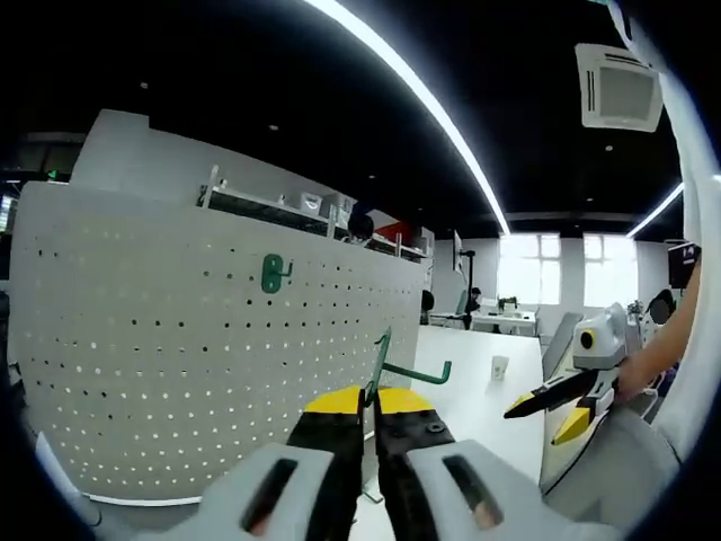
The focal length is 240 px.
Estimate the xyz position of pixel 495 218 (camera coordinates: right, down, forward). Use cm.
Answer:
(278.7, -122.9, 443.4)

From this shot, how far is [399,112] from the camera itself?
2.00 m

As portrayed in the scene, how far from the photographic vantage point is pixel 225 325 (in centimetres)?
21.6

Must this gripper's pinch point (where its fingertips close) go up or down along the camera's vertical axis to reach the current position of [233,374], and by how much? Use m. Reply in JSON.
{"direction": "down", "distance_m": 0.059}

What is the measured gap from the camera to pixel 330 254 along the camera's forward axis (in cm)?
32.6

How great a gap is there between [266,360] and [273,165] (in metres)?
3.14

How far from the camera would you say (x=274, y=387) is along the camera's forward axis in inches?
10.20

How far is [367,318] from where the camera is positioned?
393 mm

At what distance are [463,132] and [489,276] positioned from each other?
13.062 ft

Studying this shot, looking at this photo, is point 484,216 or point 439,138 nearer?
point 439,138

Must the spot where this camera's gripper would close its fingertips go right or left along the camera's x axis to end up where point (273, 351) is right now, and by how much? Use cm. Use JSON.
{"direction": "left", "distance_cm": 10.6}

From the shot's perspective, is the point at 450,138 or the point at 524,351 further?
the point at 450,138

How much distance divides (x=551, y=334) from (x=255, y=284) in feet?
19.80

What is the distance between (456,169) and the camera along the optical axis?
3.02 m

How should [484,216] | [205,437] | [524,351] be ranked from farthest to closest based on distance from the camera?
[484,216]
[524,351]
[205,437]

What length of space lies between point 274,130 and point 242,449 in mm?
2823

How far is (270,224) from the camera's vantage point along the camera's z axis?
10.00 inches

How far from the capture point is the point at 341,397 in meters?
0.09

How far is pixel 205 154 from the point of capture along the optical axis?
2.01m

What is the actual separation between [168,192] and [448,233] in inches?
214.72

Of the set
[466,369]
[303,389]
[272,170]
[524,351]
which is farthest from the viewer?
[272,170]

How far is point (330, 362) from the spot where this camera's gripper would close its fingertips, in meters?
0.23

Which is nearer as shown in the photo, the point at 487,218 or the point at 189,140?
the point at 189,140

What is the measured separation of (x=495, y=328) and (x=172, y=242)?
4.61 metres

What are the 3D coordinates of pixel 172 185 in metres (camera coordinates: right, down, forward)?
(-2.014, -0.950, 1.764)

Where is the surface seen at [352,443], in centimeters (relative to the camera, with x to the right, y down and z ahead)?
(-0.4, 5.2, 6.1)

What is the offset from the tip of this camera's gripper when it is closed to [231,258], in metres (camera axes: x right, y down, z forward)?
(-0.135, -0.068, 0.095)
